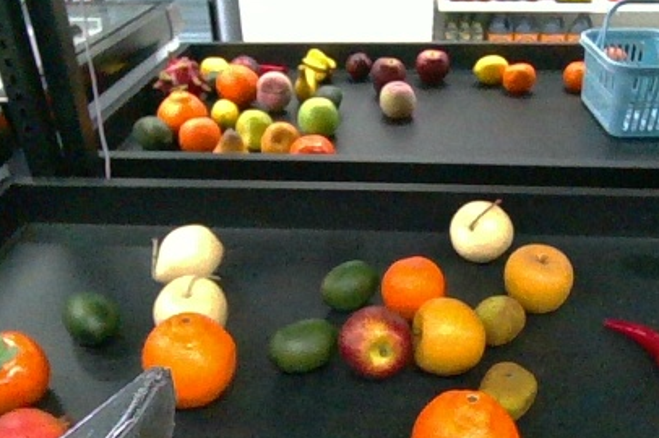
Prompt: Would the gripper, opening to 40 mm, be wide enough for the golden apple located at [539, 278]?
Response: no

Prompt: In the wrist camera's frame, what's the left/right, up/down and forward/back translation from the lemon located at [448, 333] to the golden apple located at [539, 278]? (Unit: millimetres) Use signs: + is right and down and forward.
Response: (+121, -54, +98)

